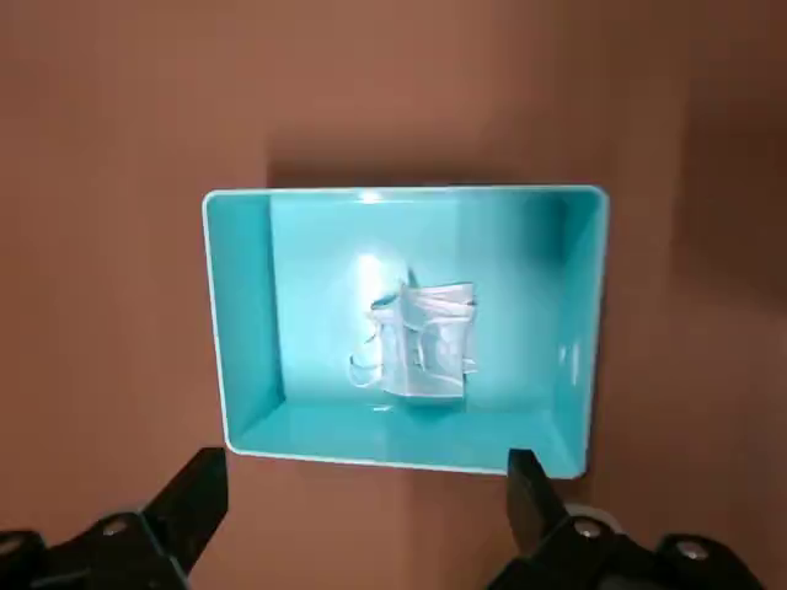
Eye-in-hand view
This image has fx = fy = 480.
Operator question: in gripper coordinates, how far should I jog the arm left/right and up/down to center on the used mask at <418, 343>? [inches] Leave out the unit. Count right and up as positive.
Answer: (1.0, -1.2)
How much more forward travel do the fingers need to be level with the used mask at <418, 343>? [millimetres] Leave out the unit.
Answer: 314
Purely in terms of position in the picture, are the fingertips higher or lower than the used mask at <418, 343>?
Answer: lower
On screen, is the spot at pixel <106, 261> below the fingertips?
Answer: no
